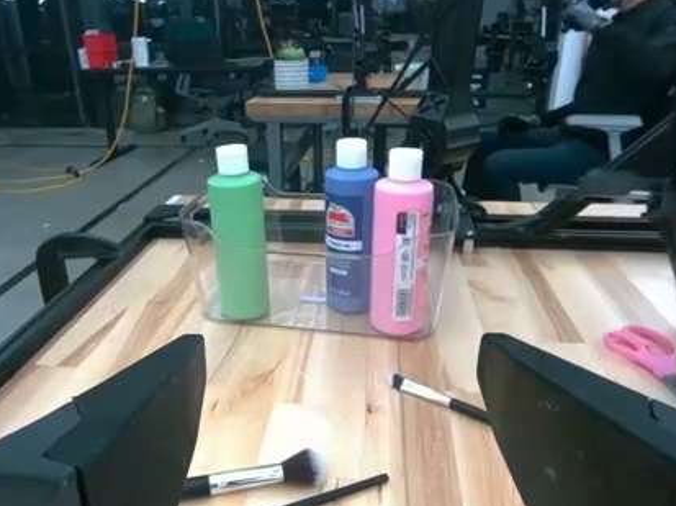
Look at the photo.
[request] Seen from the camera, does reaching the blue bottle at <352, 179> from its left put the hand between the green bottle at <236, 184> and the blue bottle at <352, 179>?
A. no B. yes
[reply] B.
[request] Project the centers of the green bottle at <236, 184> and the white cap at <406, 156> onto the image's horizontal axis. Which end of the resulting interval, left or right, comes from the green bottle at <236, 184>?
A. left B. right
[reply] A.
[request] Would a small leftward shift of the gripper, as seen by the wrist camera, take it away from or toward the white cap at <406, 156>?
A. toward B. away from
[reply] B.
